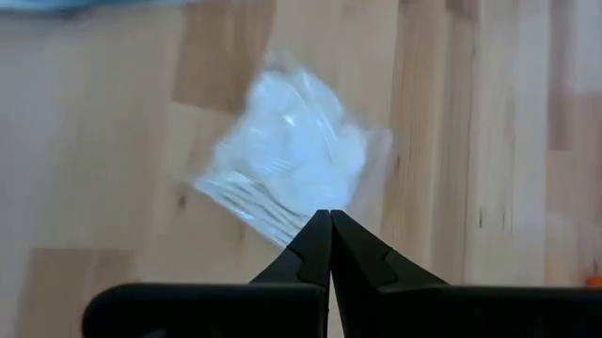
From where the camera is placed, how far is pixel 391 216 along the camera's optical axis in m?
0.201

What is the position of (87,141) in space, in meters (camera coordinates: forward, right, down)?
(0.137, -0.097, -0.013)

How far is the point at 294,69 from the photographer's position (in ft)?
0.589

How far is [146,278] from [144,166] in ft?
0.174

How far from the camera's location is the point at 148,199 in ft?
0.477

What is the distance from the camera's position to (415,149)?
21.2cm

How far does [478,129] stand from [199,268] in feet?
0.735

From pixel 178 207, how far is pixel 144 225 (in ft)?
0.056

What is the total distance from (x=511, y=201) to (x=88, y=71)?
30.1cm

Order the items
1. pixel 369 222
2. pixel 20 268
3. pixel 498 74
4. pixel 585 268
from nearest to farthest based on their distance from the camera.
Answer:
1. pixel 20 268
2. pixel 369 222
3. pixel 498 74
4. pixel 585 268

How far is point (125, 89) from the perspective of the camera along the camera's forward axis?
0.144 metres

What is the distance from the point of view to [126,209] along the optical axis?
141 mm

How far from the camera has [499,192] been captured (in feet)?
0.799

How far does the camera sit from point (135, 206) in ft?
0.470

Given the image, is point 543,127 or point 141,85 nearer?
point 141,85

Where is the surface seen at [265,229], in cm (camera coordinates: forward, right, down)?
(16.7, -1.9, 3.3)

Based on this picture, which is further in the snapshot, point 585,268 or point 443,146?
point 585,268
